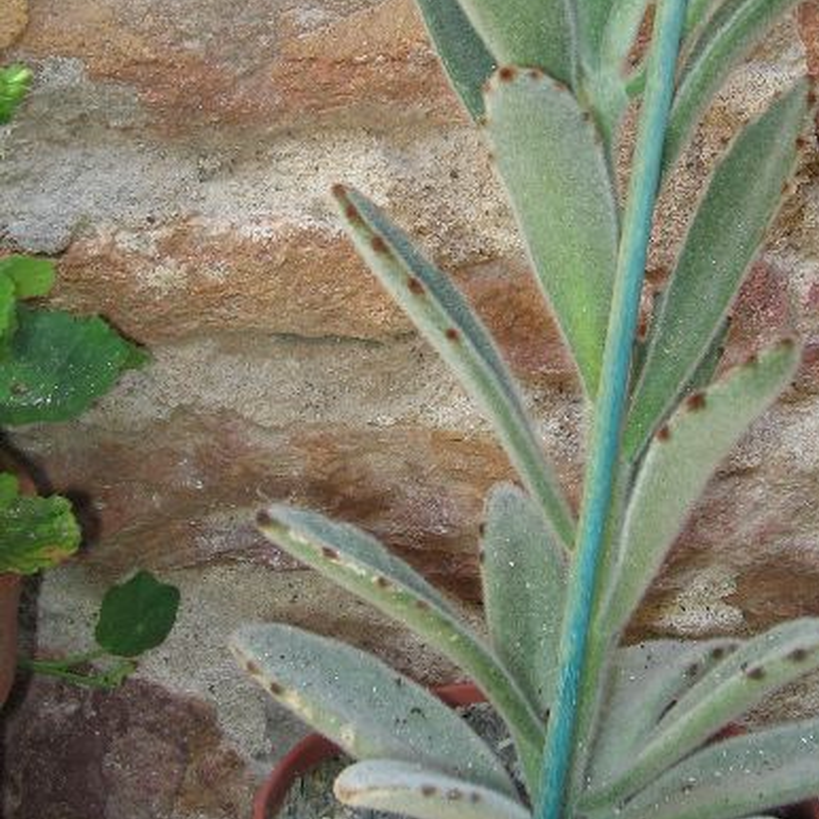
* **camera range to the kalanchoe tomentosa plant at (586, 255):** 57.2 centimetres
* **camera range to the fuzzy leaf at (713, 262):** 58.3 centimetres
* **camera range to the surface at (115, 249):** 68.9 centimetres
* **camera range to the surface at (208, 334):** 70.3 centimetres
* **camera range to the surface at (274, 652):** 58.8 centimetres
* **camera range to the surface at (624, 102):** 57.7 centimetres
